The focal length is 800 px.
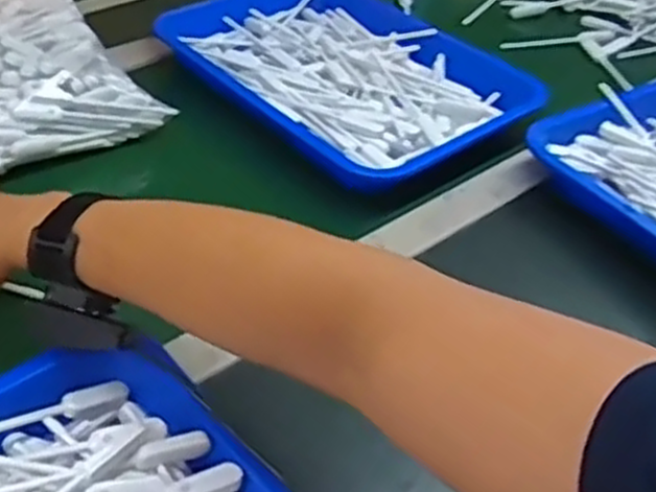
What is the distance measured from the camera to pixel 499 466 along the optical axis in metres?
0.356

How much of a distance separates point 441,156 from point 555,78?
319 millimetres

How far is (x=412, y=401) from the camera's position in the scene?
0.381 m

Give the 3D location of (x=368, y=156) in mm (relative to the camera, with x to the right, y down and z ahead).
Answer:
(35, -84, 743)

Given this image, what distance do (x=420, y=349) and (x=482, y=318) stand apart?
0.031 metres

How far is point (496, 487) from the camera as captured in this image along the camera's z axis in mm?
354

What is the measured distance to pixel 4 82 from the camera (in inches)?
26.56

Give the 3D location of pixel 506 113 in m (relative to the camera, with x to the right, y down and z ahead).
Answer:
(0.172, -0.133, 0.813)

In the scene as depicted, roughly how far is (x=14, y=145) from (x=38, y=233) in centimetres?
23.7

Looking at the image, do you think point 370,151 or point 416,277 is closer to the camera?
point 416,277

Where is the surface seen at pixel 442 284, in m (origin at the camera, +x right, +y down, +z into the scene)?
(0.051, 0.016, 0.392)

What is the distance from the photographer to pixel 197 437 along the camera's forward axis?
47.9 centimetres

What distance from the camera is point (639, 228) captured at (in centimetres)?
68.8

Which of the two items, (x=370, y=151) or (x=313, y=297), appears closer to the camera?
(x=313, y=297)

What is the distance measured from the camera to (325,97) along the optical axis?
2.620 ft

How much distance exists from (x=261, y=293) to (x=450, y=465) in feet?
0.379

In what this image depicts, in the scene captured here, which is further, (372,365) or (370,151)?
(370,151)

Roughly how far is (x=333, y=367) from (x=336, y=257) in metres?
0.052

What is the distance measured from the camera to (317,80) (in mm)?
823

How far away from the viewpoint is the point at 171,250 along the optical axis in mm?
437

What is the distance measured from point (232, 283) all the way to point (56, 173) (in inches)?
14.41
